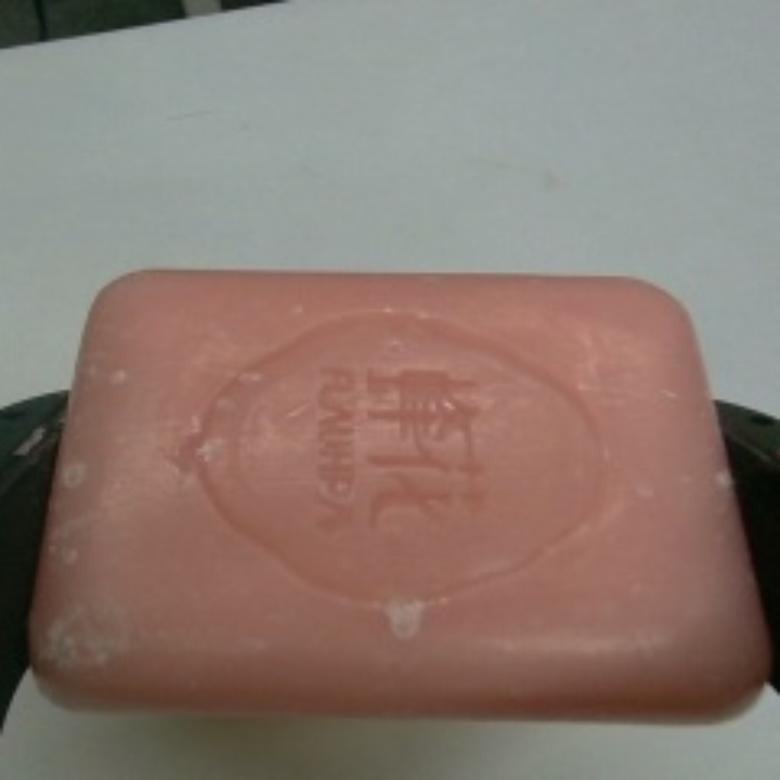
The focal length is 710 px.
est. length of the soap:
75 millimeters
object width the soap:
49 millimeters
